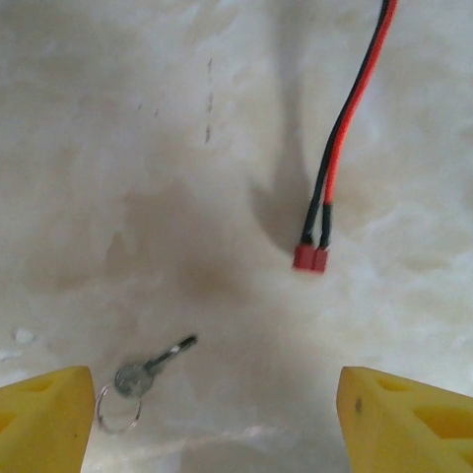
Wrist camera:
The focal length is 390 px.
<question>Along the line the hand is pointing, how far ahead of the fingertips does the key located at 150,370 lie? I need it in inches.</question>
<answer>2.3</answer>
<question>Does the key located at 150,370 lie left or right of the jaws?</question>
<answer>left</answer>
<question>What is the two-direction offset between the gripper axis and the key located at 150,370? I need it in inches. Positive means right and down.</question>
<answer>[-1.1, 2.0]</answer>
